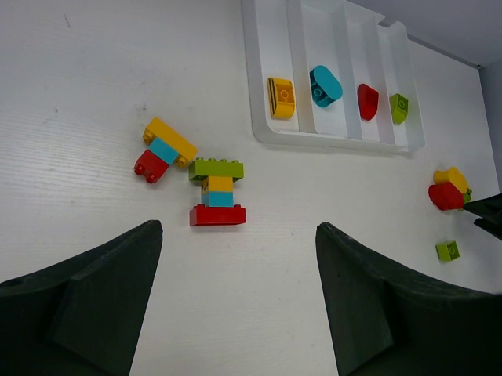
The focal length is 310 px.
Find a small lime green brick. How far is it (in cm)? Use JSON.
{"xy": [447, 250], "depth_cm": 55.7}
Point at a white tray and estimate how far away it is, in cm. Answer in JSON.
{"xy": [292, 35], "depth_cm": 50.2}
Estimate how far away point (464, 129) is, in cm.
69.8
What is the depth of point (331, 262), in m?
0.119
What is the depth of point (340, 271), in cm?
10.7
